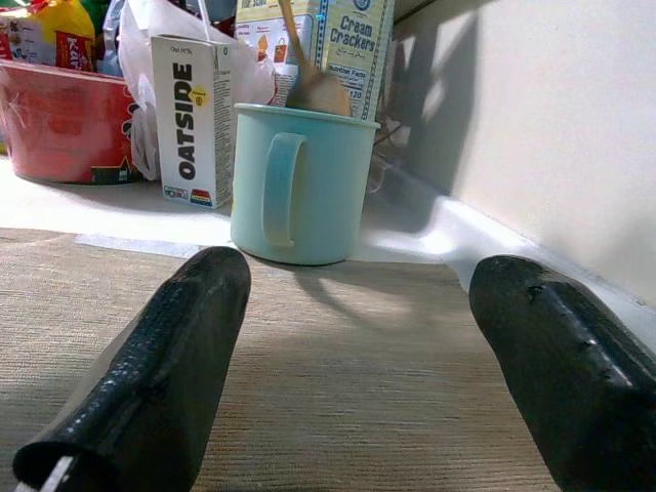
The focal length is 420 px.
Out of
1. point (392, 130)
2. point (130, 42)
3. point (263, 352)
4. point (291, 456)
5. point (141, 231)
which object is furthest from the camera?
point (392, 130)

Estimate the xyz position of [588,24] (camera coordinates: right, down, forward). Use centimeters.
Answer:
(11.9, -10.0, 18.7)

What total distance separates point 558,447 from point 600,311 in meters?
0.024

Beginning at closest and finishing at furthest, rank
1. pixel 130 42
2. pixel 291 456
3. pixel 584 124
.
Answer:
pixel 291 456, pixel 584 124, pixel 130 42

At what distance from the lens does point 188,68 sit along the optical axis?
26.7 centimetres

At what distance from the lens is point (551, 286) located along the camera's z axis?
0.242 feet

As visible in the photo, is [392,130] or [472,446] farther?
[392,130]

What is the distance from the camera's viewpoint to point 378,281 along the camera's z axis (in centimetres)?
21.5

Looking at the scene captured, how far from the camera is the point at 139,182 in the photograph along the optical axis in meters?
0.337

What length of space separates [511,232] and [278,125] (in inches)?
5.45

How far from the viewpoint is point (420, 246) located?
0.285m

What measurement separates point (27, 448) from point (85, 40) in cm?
44.7

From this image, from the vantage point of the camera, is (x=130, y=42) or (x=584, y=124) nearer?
(x=584, y=124)

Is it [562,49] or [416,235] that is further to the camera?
[416,235]

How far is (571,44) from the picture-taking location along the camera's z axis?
0.647 feet

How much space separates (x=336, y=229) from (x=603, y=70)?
5.52 inches

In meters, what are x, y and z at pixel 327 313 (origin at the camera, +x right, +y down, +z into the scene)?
(0.000, 0.030, 0.176)

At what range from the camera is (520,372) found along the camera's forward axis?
8.1 cm

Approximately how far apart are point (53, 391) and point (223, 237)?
145 mm

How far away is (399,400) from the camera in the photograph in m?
0.128

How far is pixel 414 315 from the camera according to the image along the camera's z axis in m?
0.185

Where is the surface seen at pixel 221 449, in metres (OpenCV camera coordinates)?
(-0.026, 0.051, 0.101)

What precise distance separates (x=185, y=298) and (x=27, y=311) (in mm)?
108
